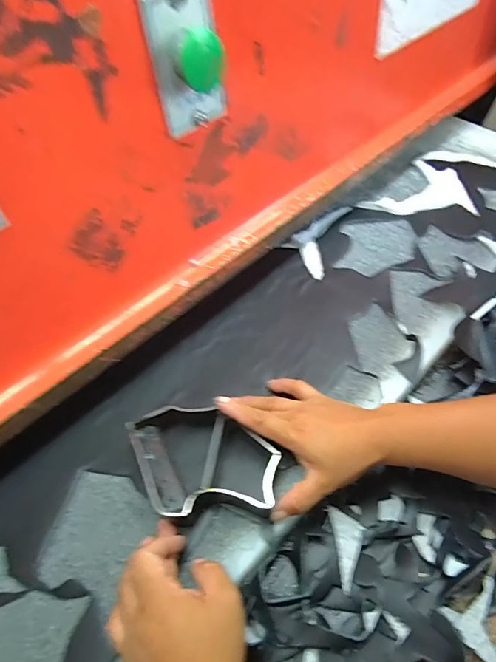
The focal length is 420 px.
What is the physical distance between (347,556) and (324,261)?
1.247ft

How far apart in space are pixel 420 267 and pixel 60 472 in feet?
1.606

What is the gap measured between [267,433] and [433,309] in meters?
0.279

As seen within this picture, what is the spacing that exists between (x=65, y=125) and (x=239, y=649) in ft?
1.278

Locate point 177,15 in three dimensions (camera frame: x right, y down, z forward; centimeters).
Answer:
(-4.4, -21.7, 36.3)

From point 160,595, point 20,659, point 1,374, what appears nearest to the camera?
point 160,595

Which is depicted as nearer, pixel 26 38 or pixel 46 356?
pixel 26 38

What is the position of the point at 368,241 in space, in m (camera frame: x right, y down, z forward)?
(0.176, -0.115, 0.610)

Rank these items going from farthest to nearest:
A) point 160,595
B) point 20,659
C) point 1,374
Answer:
1. point 1,374
2. point 20,659
3. point 160,595

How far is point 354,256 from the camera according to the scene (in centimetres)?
59.3

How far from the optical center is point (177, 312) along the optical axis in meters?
0.475

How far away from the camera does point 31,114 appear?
328 mm

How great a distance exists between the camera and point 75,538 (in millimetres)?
372

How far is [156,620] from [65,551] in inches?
5.19

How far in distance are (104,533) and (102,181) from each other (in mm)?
297

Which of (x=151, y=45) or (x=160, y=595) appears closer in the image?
(x=160, y=595)

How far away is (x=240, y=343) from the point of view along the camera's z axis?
0.496 m

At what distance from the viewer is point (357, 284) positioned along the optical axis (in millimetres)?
553

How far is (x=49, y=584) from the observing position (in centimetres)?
34.9

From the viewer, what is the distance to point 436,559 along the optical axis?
325 mm

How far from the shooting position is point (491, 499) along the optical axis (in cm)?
35.6

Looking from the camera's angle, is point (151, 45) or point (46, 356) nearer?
point (151, 45)

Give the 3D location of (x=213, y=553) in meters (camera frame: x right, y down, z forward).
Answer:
(-0.028, 0.201, 0.351)
